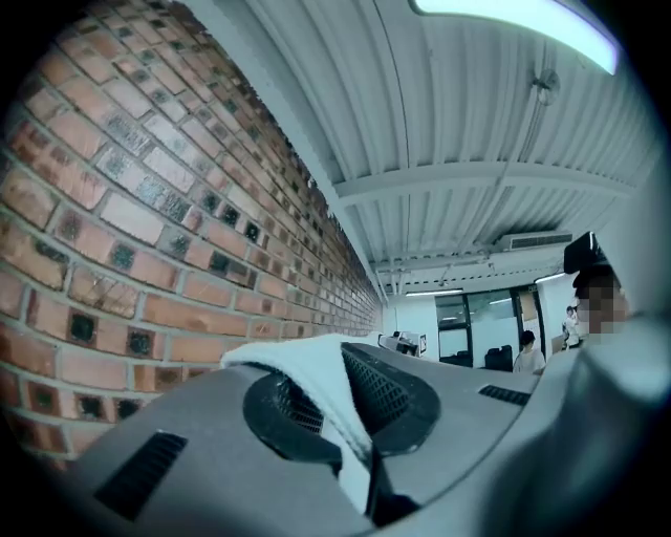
Between the spot at x=381, y=239 and the spot at x=375, y=152, the more distant from the lens is the spot at x=381, y=239.
The Euclidean distance from the spot at x=381, y=239 to the spot at x=370, y=303 measures 0.9 meters.
Seen from the camera, the spot at x=370, y=303 lies at a depth of 2.2 meters.
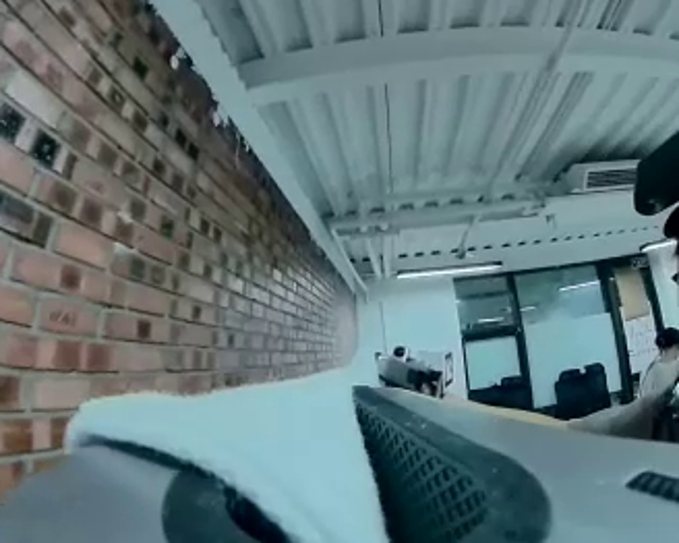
Between the spot at x=578, y=359 and the spot at x=328, y=272, the more distant from the lens is the spot at x=578, y=359.
The Euclidean distance from the spot at x=578, y=359 to the spot at x=466, y=382 measures 1.8 meters.
Seen from the camera, the spot at x=557, y=266 lies at a depth of 4.3 meters.
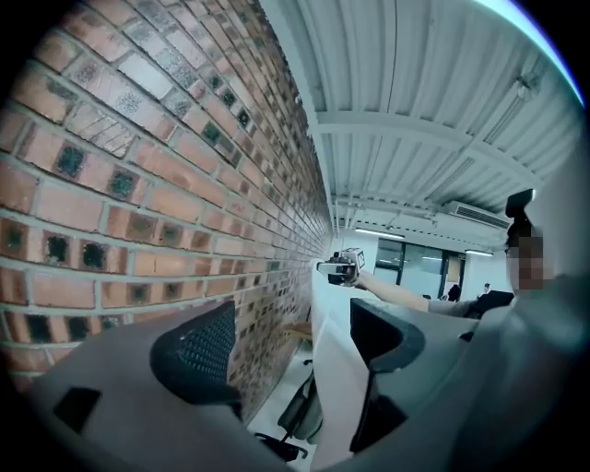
Between the spot at x=267, y=184 and the spot at x=206, y=167, the more distant from the lens is the spot at x=267, y=184.
The Euclidean distance from the spot at x=267, y=184 to the spot at x=386, y=168 measures 1.8 meters.
Seen from the camera, the spot at x=327, y=233 lies at a depth of 2.8 meters.
